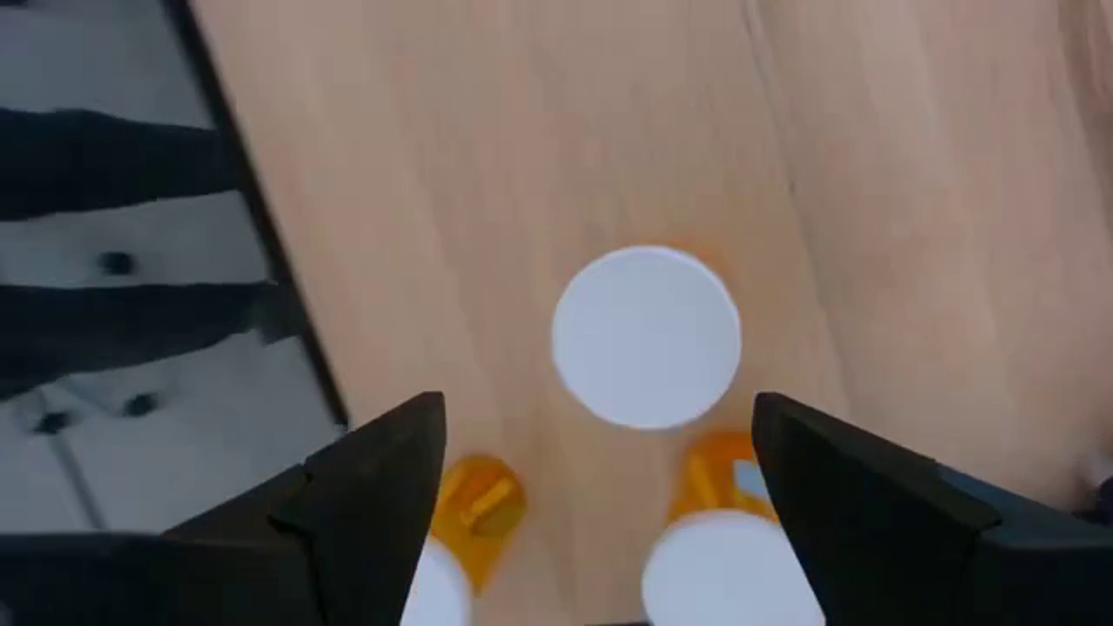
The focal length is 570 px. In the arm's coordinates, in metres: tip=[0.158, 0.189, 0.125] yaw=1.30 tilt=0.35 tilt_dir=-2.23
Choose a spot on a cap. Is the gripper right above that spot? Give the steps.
Cap: pixel (647, 336)
Going straight down, the gripper lands at: (634, 369)
Offset right in the image ≈ 0.003 m
Offset up in the image ≈ 0.008 m
Image right, in the arm's axes = (cos(yaw), sin(yaw)) = (cos(1.30), sin(1.30)) = (0.267, 0.964)
Image up, in the arm's axes = (-sin(yaw), cos(yaw)) = (-0.964, 0.267)
Move = offset right × image right + offset up × image up = 0.003 × (0.267, 0.964) + 0.008 × (-0.964, 0.267) = (-0.007, 0.005) m
Target = tip + move = (0.158, 0.189) + (-0.007, 0.005) = (0.151, 0.194) m
Distance to move = √((-0.007)² + 0.005²) = 0.009 m
Lined up (within 0.02 m)? 0.009 < 0.02, so yes
